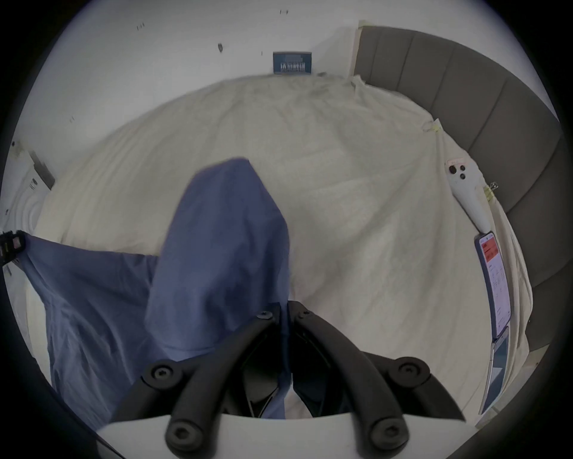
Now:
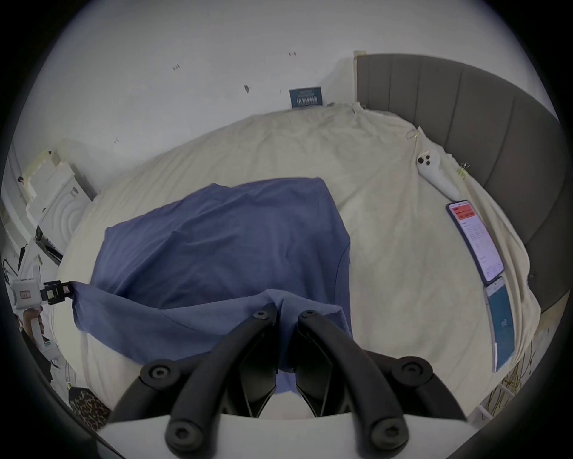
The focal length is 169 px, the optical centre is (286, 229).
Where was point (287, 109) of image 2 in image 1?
[267, 74]
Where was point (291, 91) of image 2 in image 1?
[275, 54]
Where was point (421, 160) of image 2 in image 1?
[453, 169]
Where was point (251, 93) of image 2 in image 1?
[225, 54]
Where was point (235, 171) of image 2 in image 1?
[181, 157]
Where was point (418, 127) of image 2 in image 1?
[436, 119]
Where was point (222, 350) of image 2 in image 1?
on the gripper
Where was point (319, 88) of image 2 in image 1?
[309, 54]
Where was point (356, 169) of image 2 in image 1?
[375, 169]
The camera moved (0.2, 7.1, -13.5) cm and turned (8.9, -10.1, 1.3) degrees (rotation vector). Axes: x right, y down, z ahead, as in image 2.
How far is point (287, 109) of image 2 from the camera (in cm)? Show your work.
Match in image 1: (267, 74)
Lens distortion: too large to triangulate
Estimated depth ≈ 80.1 cm
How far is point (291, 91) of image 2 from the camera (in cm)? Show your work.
Match in image 1: (275, 54)
Lens distortion: too large to triangulate
Estimated depth ≈ 72.7 cm
